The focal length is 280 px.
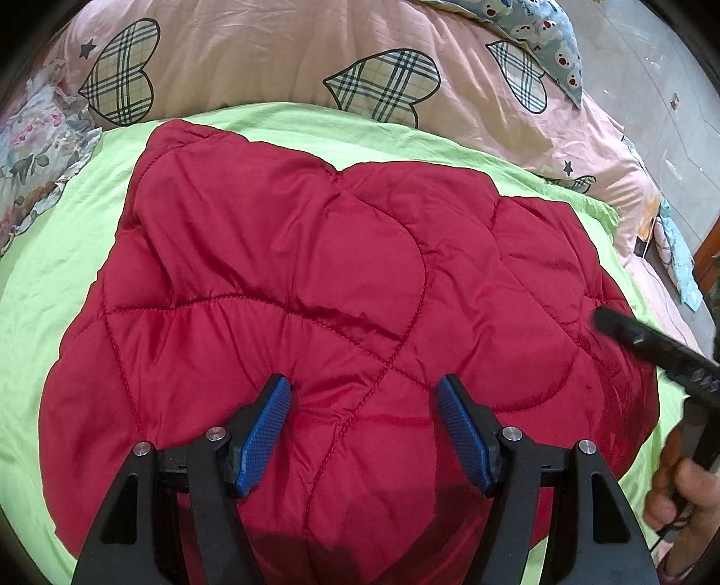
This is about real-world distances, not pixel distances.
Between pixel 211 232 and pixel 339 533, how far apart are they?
0.150 meters

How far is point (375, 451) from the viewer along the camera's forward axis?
0.101 metres

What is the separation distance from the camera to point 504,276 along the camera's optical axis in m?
0.165

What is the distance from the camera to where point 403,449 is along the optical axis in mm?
101

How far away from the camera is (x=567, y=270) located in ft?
0.626

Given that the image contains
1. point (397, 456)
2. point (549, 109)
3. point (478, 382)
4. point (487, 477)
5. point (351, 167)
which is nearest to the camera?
point (487, 477)

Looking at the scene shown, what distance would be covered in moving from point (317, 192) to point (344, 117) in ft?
1.074

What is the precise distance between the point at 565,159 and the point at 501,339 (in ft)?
2.218

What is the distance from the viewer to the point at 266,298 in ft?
0.426

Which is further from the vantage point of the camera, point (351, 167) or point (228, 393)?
point (351, 167)

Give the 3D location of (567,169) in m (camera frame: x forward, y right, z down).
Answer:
(0.503, 0.519, -0.345)

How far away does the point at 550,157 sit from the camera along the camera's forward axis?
477 mm

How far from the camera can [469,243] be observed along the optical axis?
0.172 metres

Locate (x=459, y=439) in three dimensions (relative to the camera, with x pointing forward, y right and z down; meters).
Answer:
(0.084, 0.033, 0.046)

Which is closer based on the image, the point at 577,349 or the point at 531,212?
the point at 577,349

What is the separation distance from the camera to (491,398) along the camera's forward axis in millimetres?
118

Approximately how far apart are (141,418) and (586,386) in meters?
0.246
